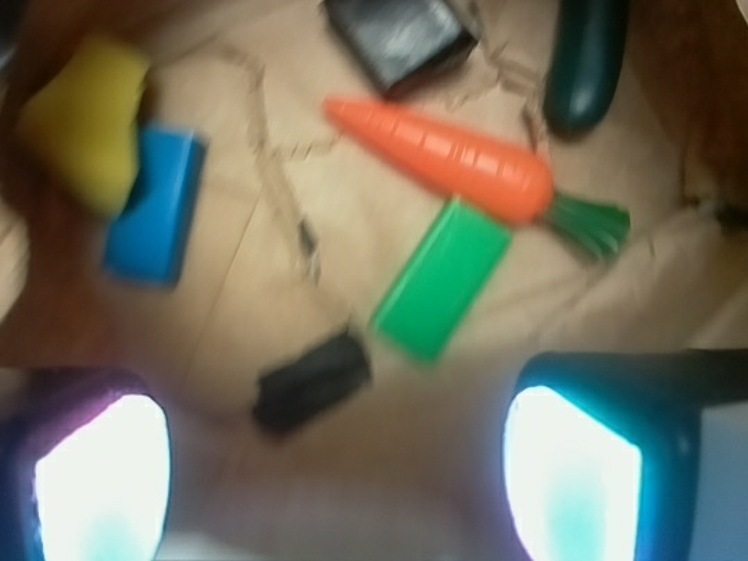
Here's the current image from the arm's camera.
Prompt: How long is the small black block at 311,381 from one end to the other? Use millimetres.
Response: I'd put the small black block at 311,381 at 58 millimetres.

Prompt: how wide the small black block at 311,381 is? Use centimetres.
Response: I'd estimate 2.6 centimetres.

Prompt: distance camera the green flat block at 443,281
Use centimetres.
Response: Roughly 18.8 centimetres.

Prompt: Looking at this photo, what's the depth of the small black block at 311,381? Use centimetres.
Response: About 19.9 centimetres from the camera.

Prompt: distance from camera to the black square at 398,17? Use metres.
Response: The camera is 0.181 metres from the black square at 398,17.

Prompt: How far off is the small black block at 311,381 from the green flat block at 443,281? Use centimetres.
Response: It's about 7.1 centimetres.

